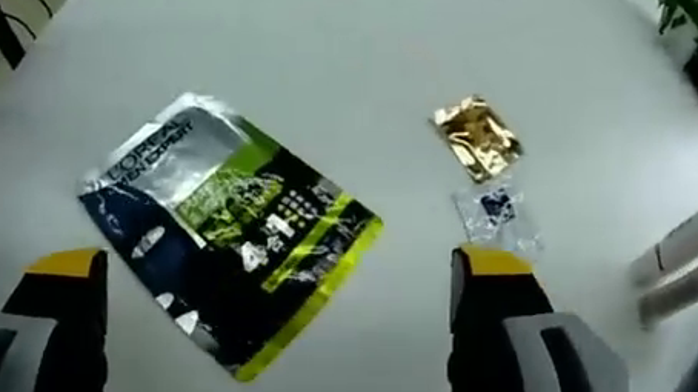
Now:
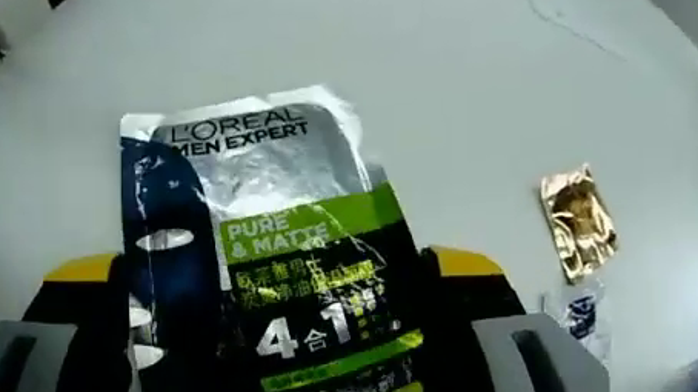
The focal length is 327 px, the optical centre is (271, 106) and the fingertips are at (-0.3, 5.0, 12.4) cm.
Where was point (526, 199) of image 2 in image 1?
[423, 129]
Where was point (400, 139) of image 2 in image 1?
[304, 110]
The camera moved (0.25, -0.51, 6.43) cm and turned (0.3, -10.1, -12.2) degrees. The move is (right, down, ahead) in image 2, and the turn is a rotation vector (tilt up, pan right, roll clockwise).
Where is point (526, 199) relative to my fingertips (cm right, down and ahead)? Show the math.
Match in image 1: (423, 129)
Lens distortion: too large to triangulate
Depth by eye: about 13.2 cm
Right of the camera: about 13.9 cm
Down from the camera: about 5.0 cm
Offset = (right, down, depth) - fingertips = (13.9, 5.0, 13.2) - (-0.3, 5.0, 12.4) = (14.2, 0.0, 0.8) cm
Between the fingers? no
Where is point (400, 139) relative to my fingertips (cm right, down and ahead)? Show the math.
Match in image 1: (304, 110)
Lens distortion: too large to triangulate
Depth by eye: about 16.2 cm
Right of the camera: about 6.8 cm
Down from the camera: about 1.7 cm
Offset = (right, down, depth) - fingertips = (6.8, 1.7, 16.2) - (-0.3, 5.0, 12.4) = (7.1, -3.3, 3.8) cm
Between the fingers? no
